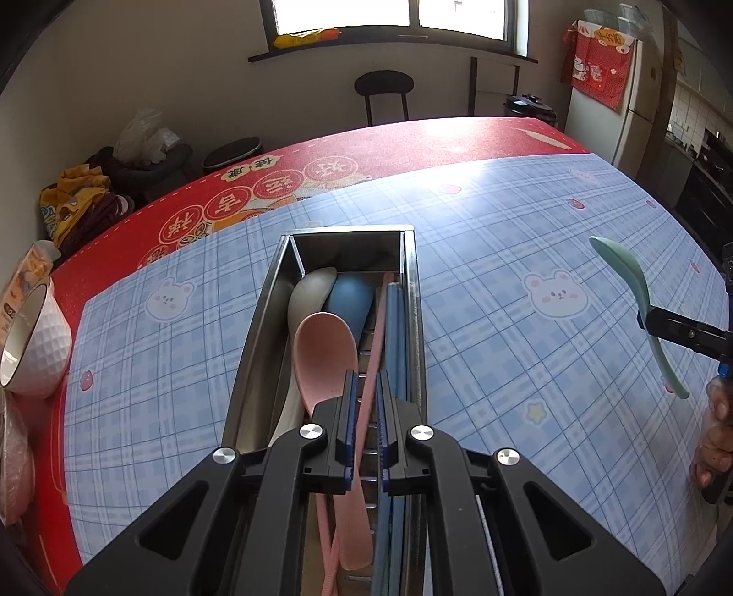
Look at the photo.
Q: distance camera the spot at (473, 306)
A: 20 centimeters
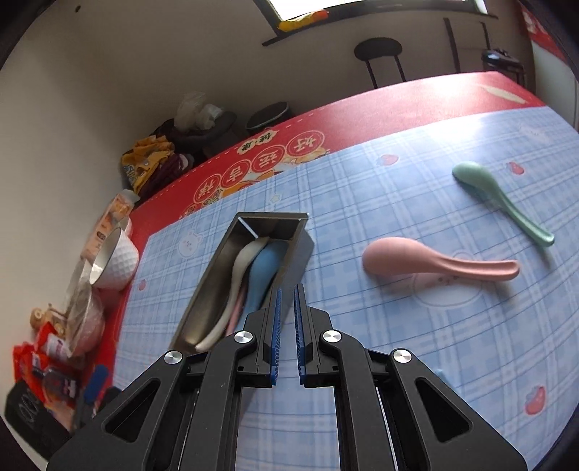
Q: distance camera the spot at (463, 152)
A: 20 centimeters
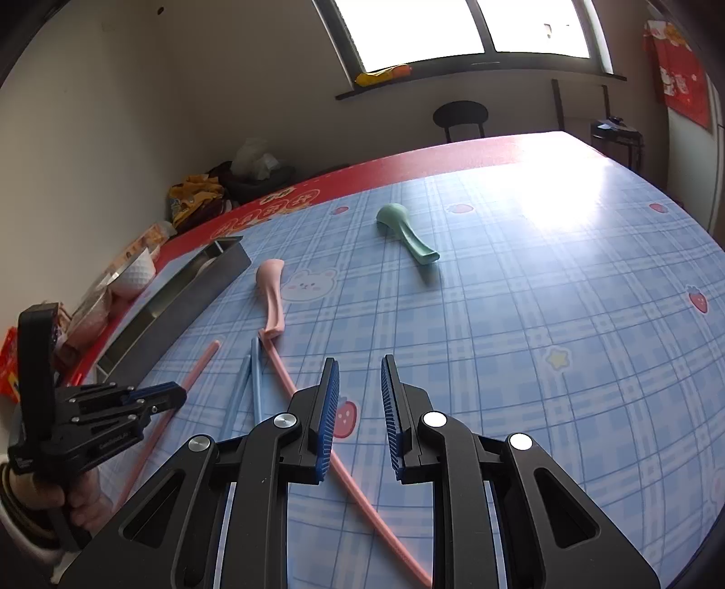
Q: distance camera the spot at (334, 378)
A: 11 centimeters
